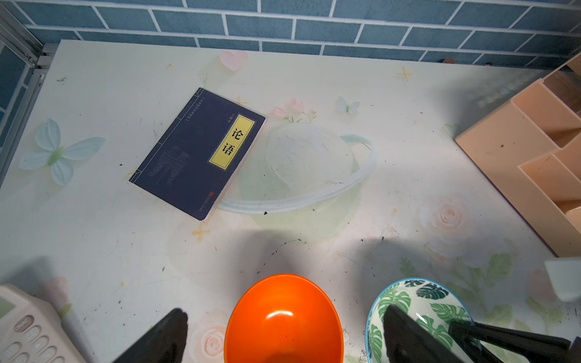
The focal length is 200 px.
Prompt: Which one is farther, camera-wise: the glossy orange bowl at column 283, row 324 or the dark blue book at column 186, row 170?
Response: The dark blue book

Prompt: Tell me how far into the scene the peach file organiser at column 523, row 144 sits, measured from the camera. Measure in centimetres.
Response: About 27.7 cm

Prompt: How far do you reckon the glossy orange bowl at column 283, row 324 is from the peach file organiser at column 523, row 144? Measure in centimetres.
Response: About 39.1 cm

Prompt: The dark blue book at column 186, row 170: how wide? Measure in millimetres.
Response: About 129 mm

